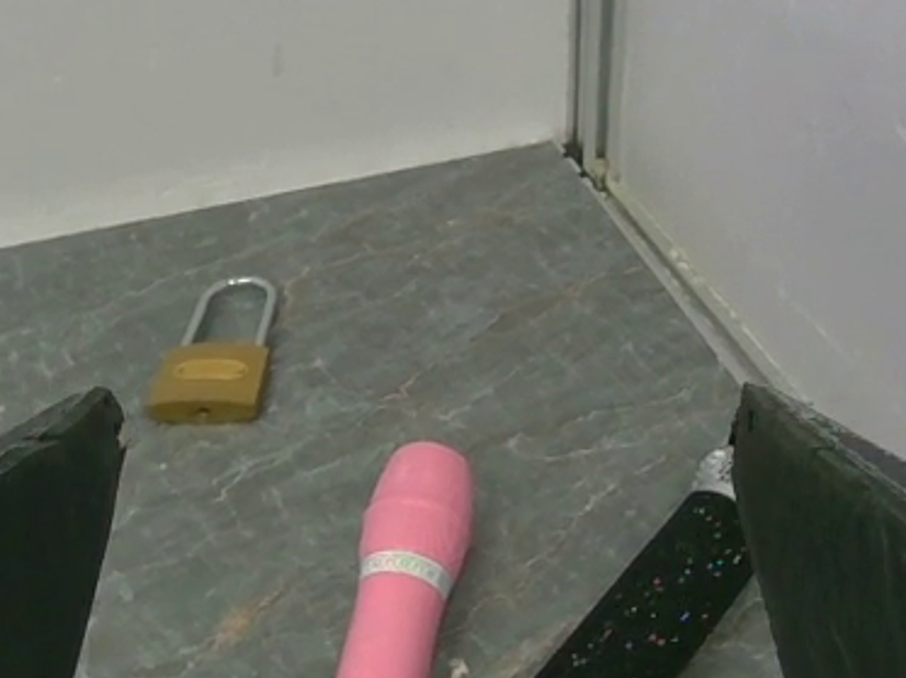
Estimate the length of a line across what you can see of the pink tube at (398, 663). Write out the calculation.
Physical size ≈ 3.2 cm
Endpoints: (343, 651), (429, 670)
Size in pixels = √((429 - 343)² + (670 - 651)²) = 88 px
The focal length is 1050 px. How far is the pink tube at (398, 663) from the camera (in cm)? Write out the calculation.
Distance from the camera = focal length · physical size / size in pixels = 1050 · 3.2 / 88 = 38.2 cm
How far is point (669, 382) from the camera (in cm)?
53.7
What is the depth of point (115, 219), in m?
0.710
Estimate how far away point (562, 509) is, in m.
0.476
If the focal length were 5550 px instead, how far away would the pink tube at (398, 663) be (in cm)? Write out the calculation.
Distance from the camera = focal length · physical size / size in pixels = 5550 · 3.2 / 88 = 201.8 cm
